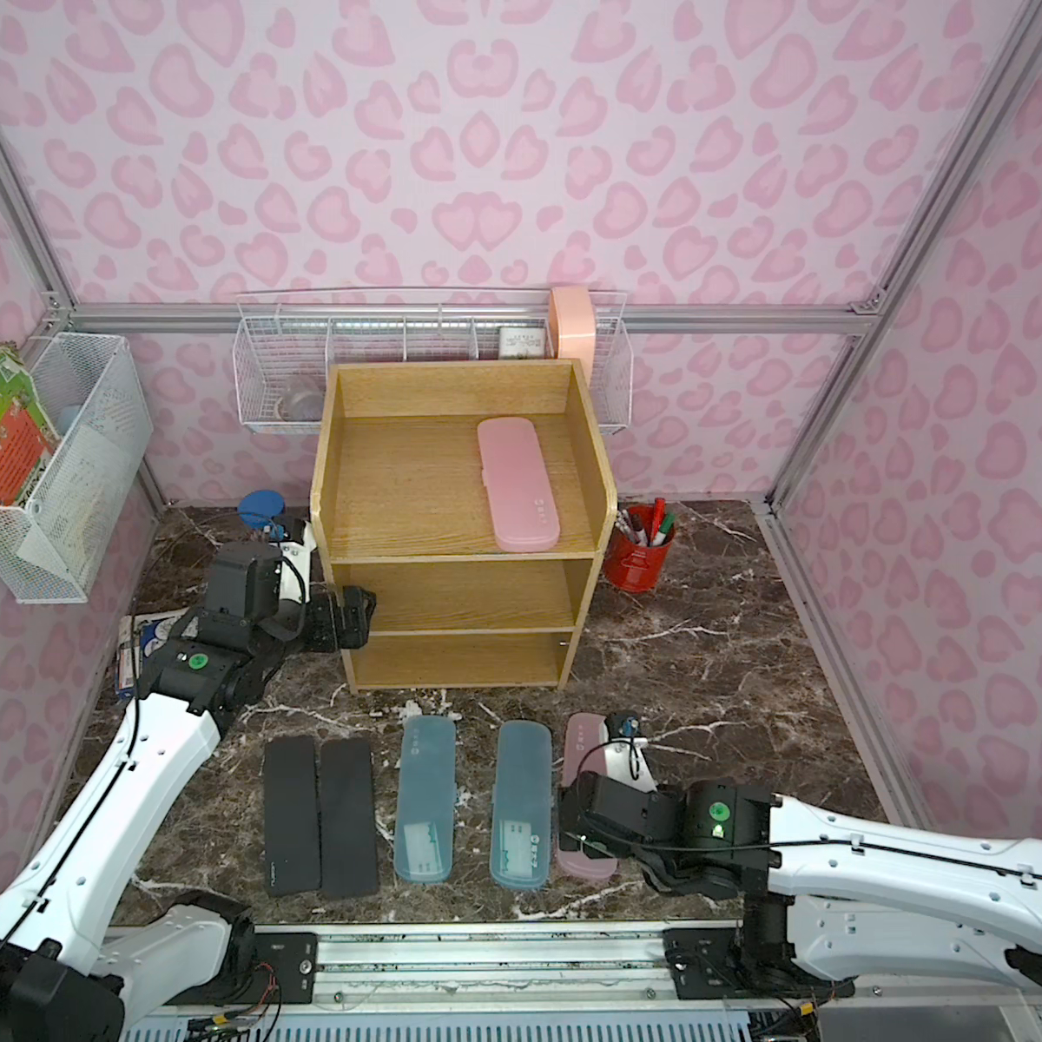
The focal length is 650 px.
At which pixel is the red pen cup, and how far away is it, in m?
(634, 559), 1.058 m
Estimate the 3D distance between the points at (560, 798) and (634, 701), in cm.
31.7
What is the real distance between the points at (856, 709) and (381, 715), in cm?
71.4
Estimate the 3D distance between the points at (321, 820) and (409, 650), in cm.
27.7
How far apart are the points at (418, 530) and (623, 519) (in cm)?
38.8
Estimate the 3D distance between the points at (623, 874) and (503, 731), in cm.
23.4
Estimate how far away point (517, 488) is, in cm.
78.0
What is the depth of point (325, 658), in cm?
102.0
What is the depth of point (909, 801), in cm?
91.6
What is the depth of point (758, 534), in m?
1.182
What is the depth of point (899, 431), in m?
0.969
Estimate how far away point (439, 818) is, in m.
0.849
